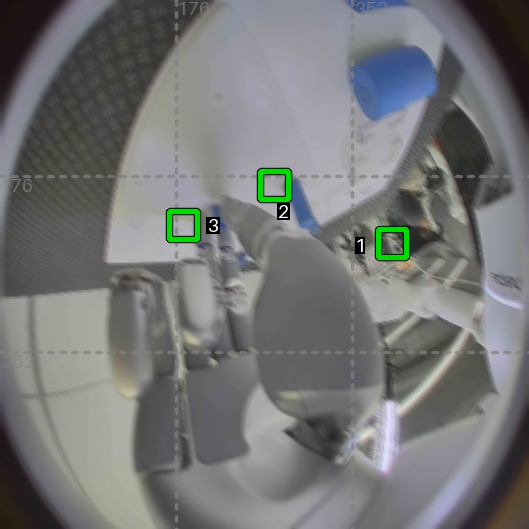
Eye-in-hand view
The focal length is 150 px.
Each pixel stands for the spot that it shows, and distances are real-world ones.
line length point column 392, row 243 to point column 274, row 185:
145.9 in
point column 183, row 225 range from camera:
6.0 in
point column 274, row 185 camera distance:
5.9 in
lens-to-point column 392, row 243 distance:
96.8 in
